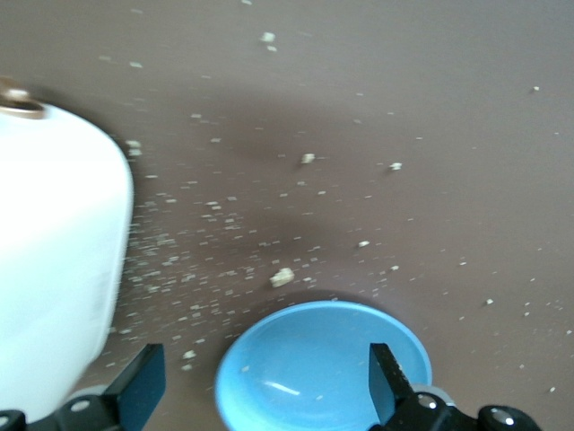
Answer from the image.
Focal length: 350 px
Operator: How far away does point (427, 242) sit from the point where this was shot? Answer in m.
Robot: 0.294 meters
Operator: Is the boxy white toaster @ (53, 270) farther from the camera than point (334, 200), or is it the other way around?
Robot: point (334, 200)
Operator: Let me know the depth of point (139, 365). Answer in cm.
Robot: 12.8 centimeters
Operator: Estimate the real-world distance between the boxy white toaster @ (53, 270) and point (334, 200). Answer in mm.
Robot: 190 millimeters
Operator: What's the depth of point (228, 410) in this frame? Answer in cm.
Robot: 32.7 centimeters
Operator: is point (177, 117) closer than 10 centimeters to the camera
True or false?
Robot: false
